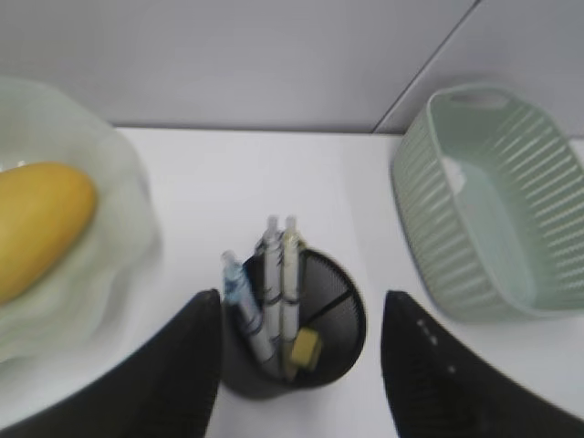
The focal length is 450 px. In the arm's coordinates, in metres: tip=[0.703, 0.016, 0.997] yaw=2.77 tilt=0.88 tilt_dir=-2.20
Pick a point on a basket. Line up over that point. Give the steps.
Basket: at (487, 175)
Spot straight below the gripper: (203, 388)
Offset right in the picture ≈ 0.286 m
Offset up in the picture ≈ 0.225 m
Picture right, in the arm's axes = (cos(yaw), sin(yaw)) = (cos(2.77), sin(2.77)) = (-0.932, 0.363)
Picture up, in the arm's axes = (-sin(yaw), cos(yaw)) = (-0.363, -0.932)
Move = offset right × picture right + offset up × picture up = 0.286 × (-0.932, 0.363) + 0.225 × (-0.363, -0.932) = (-0.348, -0.106) m
New position = tip + move = (0.703, 0.016) + (-0.348, -0.106) = (0.355, -0.090) m
Length of the move = √((-0.348)² + (-0.106)²) = 0.364 m
Lined up before the move (within 0.02 m)? 0.364 ≥ 0.02, so no
